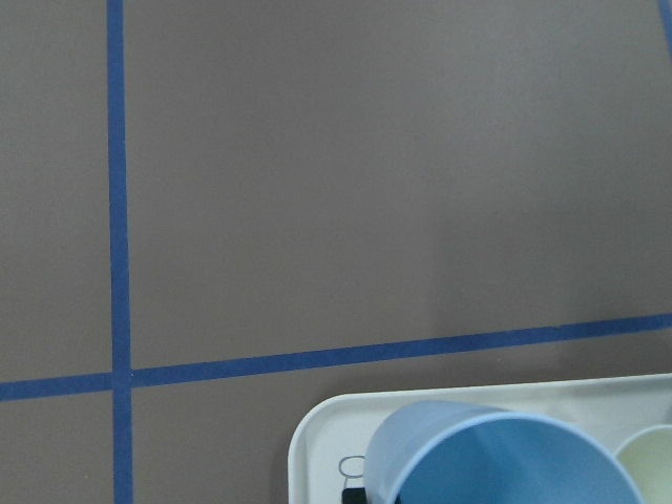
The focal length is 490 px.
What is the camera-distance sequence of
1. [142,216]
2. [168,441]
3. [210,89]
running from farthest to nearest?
[210,89] → [142,216] → [168,441]

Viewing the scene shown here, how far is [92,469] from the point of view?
0.26 meters

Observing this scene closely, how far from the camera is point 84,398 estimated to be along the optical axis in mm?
270

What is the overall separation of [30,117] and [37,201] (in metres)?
0.05

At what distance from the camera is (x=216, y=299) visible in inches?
11.39

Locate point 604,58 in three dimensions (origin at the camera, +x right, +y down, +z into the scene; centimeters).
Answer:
(19.7, -14.5, 35.8)

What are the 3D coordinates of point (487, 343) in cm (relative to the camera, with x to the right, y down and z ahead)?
(9.5, 5.6, 30.6)

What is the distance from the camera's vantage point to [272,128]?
1.030 feet

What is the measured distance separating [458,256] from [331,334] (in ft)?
0.32

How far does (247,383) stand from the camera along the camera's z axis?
11.12 inches

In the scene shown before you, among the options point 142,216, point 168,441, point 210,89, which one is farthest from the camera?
point 210,89

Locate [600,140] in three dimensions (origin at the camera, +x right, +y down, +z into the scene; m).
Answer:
(0.186, -0.081, 0.344)

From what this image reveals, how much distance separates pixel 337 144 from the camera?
318 mm

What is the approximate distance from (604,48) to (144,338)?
376 millimetres

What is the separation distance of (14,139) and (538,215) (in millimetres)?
333

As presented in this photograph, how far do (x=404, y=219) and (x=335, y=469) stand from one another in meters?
0.16

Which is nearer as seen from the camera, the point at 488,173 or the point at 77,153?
the point at 77,153

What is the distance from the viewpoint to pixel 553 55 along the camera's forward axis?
0.35 metres

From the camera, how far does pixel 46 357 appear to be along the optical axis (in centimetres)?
27.1

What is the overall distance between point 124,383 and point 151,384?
0.01 meters

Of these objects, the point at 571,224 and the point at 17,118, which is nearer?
the point at 17,118

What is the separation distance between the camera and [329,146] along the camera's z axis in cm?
31.7

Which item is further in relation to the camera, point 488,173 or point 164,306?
point 488,173
